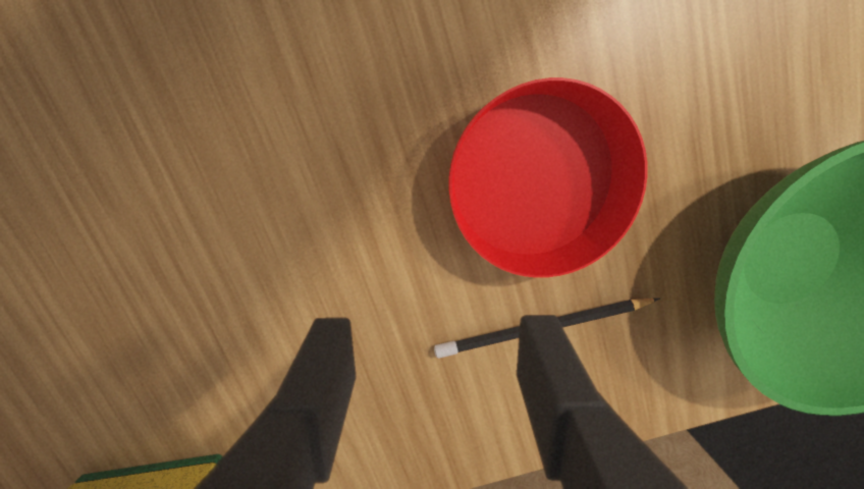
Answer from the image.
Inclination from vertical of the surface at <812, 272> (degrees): 90
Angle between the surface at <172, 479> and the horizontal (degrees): 90
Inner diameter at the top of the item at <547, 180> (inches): 3.4
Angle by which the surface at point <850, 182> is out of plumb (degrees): 50
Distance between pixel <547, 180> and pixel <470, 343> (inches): 3.8
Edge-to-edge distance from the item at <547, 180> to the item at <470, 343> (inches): 1.4
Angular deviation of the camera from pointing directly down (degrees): 15
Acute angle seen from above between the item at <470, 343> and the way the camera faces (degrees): 81
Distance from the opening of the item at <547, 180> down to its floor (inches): 1.0
